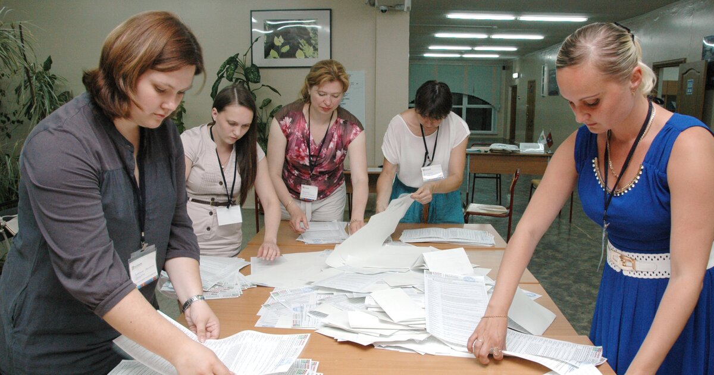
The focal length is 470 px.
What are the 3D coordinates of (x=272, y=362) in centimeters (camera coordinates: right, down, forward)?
(-19, 39, 104)

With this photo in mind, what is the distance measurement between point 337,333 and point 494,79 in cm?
1746

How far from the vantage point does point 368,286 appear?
1532 millimetres

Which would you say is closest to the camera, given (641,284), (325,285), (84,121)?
(84,121)

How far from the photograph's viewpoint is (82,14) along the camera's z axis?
575 cm

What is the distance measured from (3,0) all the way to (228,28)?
9.10 feet

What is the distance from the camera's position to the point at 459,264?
5.63 feet

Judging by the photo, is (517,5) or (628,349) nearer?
(628,349)

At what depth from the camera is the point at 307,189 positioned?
94.7 inches

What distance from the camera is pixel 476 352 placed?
1.12 m

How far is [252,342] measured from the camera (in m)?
1.15

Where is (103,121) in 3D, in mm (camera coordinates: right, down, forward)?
(-524, -137, 966)

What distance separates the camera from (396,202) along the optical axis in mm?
2135

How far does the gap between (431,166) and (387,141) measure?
312mm

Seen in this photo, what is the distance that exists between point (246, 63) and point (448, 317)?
5.07 meters

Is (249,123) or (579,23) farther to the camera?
(579,23)

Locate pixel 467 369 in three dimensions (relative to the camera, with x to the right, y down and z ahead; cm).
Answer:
(26, 43, 110)

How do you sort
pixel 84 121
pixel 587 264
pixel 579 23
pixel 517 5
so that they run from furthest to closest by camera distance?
pixel 579 23 → pixel 517 5 → pixel 587 264 → pixel 84 121

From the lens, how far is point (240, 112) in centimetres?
191

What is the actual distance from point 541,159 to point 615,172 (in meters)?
4.73

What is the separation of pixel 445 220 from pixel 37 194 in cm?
210

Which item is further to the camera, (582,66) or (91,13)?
(91,13)

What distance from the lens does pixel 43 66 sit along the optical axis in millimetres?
5109
